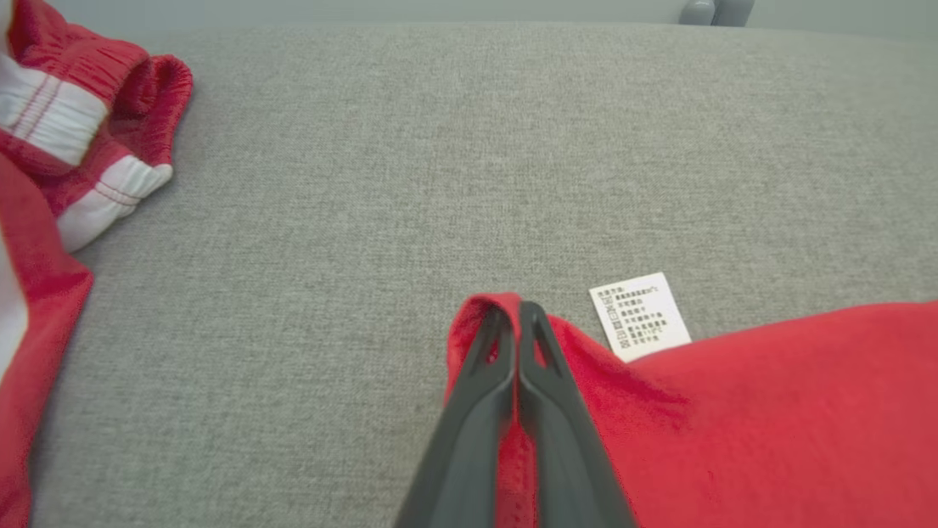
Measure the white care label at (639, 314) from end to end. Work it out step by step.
True size ≈ 2.4 cm
Endpoints: (626, 280), (654, 351)
Apparent size = sqrt((654 - 626)^2 + (351 - 280)^2) = 76 px
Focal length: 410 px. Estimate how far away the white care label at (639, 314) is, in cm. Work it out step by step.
Distance from the camera = focal length * true size / apparent size = 410 * 2.4 / 76 = 12.9 cm
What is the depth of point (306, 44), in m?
0.213
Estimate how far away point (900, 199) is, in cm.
15.3
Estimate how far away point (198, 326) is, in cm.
13.0
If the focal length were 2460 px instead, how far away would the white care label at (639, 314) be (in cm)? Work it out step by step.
Distance from the camera = focal length * true size / apparent size = 2460 * 2.4 / 76 = 77.7 cm
